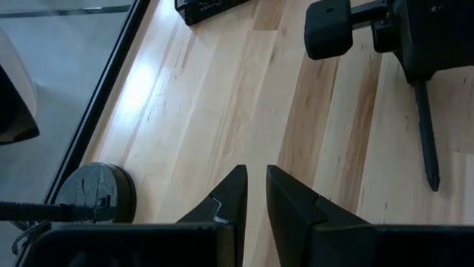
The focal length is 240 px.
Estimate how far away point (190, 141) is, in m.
0.32
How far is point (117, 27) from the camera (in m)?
2.03
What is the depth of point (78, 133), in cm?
38.6
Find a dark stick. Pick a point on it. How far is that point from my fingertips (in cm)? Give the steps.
Where the fingertips would meet: pixel (260, 177), depth ≈ 11.0 cm
Dark stick: pixel (430, 156), depth ≈ 21.5 cm
Ahead = object depth - fingertip depth = 21.5 - 11.0 = 10.5 cm
Right of the fingertips ≈ 16.4 cm
Down from the fingertips ≈ 0.0 cm
Distance = sqrt(ahead^2 + right^2 + down^2) = sqrt(10.5^2 + 16.4^2 + 0.0^2) = 19.5 cm
